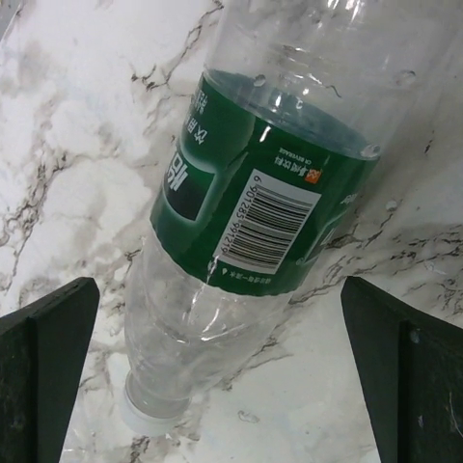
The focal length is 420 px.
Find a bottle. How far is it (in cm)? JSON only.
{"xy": [319, 63], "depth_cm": 16.1}
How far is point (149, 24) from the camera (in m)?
0.190
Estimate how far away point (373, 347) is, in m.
0.119
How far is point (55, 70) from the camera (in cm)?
22.1
